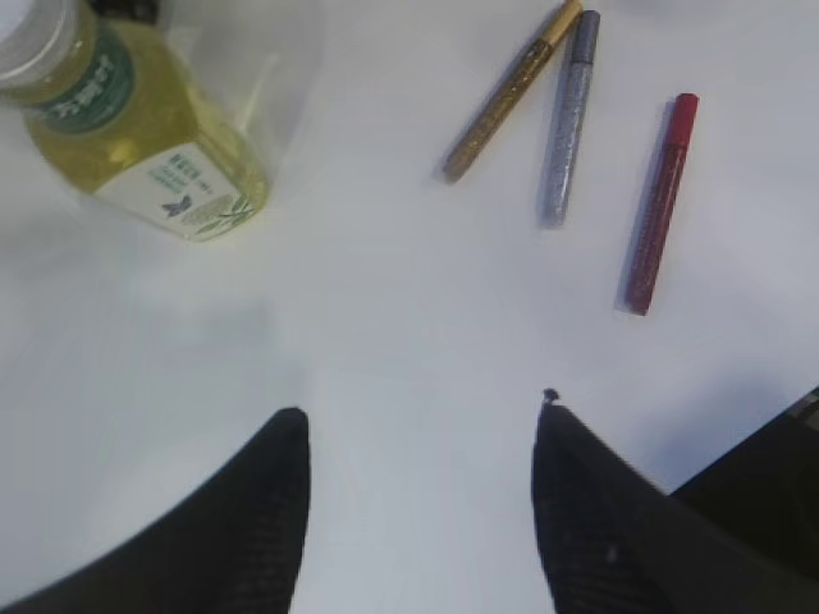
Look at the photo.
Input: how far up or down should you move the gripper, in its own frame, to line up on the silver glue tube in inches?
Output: 2.1 inches up
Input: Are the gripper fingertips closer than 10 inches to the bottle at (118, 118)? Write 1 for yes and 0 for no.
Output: 1
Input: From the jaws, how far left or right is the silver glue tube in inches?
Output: 3.7 inches right
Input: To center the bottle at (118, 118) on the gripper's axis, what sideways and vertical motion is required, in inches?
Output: 4.2 inches left, then 1.9 inches up
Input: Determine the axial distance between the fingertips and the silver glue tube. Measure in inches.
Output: 11.3 inches
